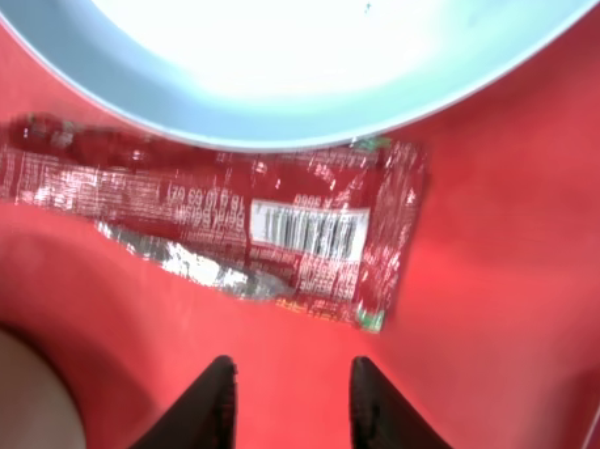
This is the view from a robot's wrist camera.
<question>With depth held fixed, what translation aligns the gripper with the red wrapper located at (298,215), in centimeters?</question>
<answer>Jog 0.2 cm right and 2.3 cm up.</answer>
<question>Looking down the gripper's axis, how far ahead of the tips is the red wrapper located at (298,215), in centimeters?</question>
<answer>Around 3.6 cm forward.</answer>
